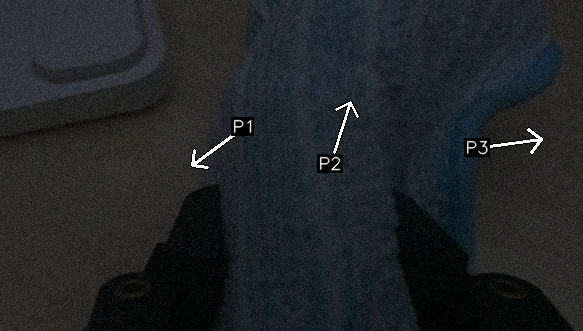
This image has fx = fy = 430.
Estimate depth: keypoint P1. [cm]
about 14.4 centimeters
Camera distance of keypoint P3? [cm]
about 16.6 centimeters
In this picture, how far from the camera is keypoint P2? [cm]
about 8.4 centimeters
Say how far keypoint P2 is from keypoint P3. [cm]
about 11.5 centimeters
